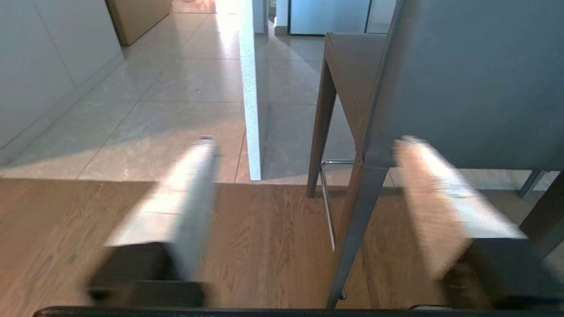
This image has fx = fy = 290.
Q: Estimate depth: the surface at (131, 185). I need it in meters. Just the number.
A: 1.070
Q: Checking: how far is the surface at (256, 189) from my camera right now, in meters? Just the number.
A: 1.065
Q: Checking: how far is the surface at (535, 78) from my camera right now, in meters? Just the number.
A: 0.293
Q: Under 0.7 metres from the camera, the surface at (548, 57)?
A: Yep.
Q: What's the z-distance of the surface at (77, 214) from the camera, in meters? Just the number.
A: 0.973
